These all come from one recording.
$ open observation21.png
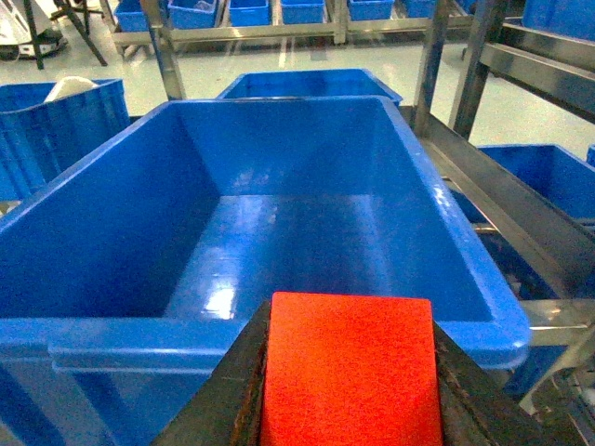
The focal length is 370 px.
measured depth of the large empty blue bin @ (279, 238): 56.2 centimeters
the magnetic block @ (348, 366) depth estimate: 7.5 centimeters
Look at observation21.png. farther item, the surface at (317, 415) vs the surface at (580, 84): the surface at (580, 84)
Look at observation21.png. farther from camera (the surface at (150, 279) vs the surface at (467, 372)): the surface at (150, 279)
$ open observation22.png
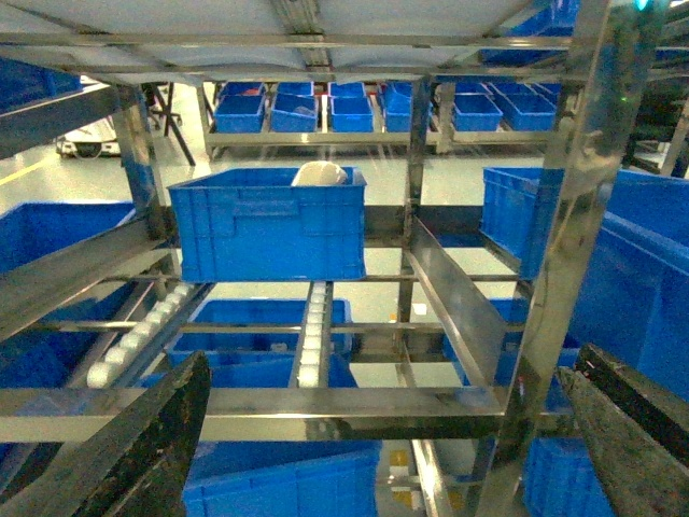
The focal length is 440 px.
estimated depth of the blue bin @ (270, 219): 69.9 centimeters
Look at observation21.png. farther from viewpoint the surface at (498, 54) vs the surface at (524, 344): the surface at (498, 54)
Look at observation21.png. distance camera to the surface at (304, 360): 7.5 centimeters
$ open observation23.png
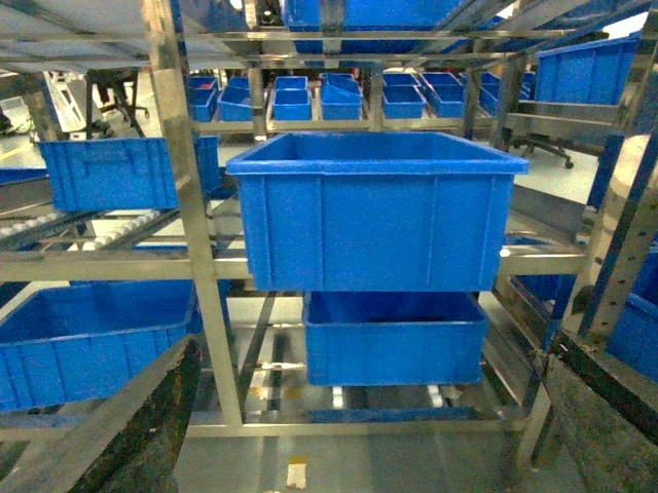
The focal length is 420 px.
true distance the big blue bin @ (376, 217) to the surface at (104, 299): 97.2 centimeters
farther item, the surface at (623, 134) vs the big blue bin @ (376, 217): the surface at (623, 134)
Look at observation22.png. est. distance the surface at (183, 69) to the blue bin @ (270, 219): 28.7 centimeters
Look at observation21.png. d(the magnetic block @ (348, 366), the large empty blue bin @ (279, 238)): 49.0 centimeters
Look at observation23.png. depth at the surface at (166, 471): 8.4 centimeters
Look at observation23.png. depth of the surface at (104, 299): 115.8 centimeters
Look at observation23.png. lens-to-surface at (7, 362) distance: 86.4 centimeters
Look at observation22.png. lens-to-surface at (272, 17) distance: 41.0 centimeters
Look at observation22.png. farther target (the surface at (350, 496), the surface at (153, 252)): the surface at (153, 252)
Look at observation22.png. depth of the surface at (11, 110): 71.8 centimeters
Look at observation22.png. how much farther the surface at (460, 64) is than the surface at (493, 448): 28.0 centimeters
